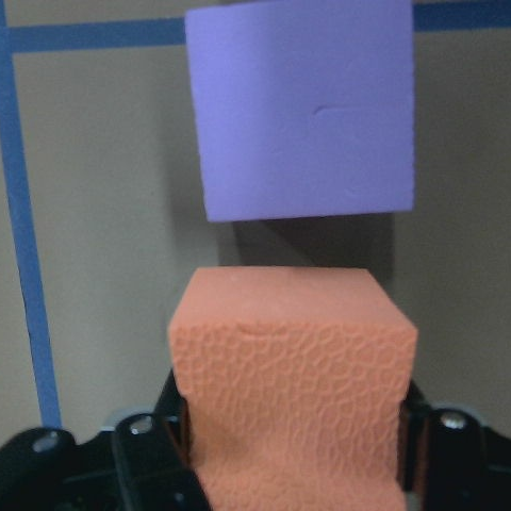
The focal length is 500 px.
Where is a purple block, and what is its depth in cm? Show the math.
Position in the image: (305, 108)
Endpoints: (195, 113), (414, 101)
Span in the image = √((414 − 195)² + (113 − 101)²) = 219 px
Real span ≈ 6.0 cm
Depth = focal length × real span / span in the image = 500 × 6.0 / 219 = 13.7 cm
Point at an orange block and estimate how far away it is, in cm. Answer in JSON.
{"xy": [294, 373], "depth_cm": 12.4}
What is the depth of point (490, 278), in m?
0.208
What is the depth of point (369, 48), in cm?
13.3
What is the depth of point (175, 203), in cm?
20.8
